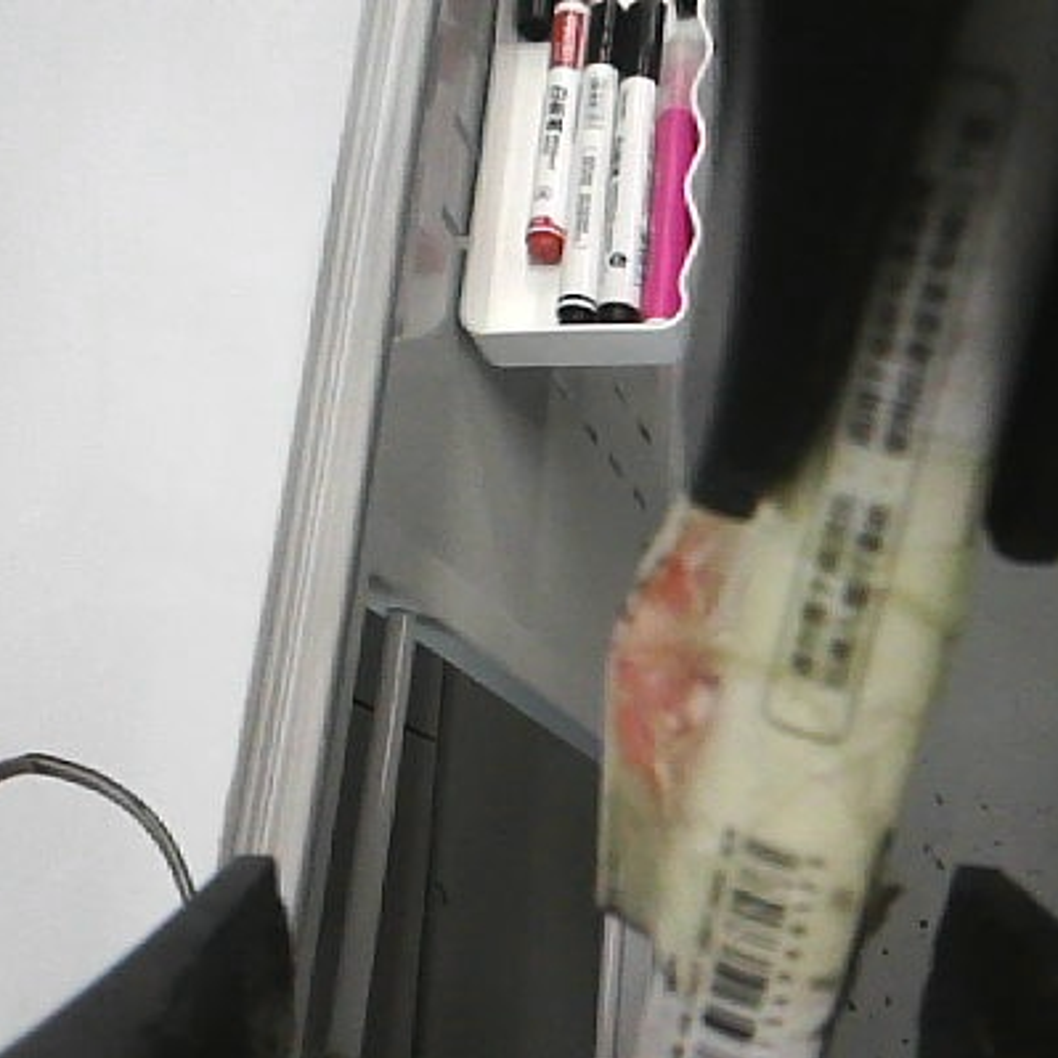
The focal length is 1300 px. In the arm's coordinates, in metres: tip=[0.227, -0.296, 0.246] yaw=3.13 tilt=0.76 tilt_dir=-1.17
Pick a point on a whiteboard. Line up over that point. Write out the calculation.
Whiteboard: at (43, 213)
Going straight down, the gripper lands at: (609, 955)
Error right in the image: about -0.151 m
Error up in the image: about 0.151 m
Image right, in the arm's axes = (cos(yaw), sin(yaw)) = (cos(3.13), sin(3.13)) = (-1.000, 0.012)
Image up, in the arm's axes = (-sin(yaw), cos(yaw)) = (-0.012, -1.000)
Move = error right * image right + error up * image up = -0.151 * (-1.000, 0.012) + 0.151 * (-0.012, -1.000) = (0.149, -0.153) m
Goal = tip + move = (0.227, -0.296) + (0.149, -0.153) = (0.376, -0.449) m
Distance to move = sqrt(0.149^2 + (-0.153)^2) = 0.214 m
Lined up before the move (within 0.02 m)? 0.214 >= 0.02, so no
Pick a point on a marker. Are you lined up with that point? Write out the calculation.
Marker: at (544, 237)
Going straight down, the gripper lands at: (609, 955)
Error right in the image: about -0.125 m
Error up in the image: about 0.271 m
Image right, in the arm's axes = (cos(yaw), sin(yaw)) = (cos(3.13), sin(3.13)) = (-1.000, 0.012)
Image up, in the arm's axes = (-sin(yaw), cos(yaw)) = (-0.012, -1.000)
Move = error right * image right + error up * image up = -0.125 * (-1.000, 0.012) + 0.271 * (-0.012, -1.000) = (0.122, -0.273) m
Goal = tip + move = (0.227, -0.296) + (0.122, -0.273) = (0.349, -0.569) m
Distance to move = sqrt(0.122^2 + (-0.273)^2) = 0.299 m
Lined up (within 0.02 m)? 0.299 >= 0.02, so no
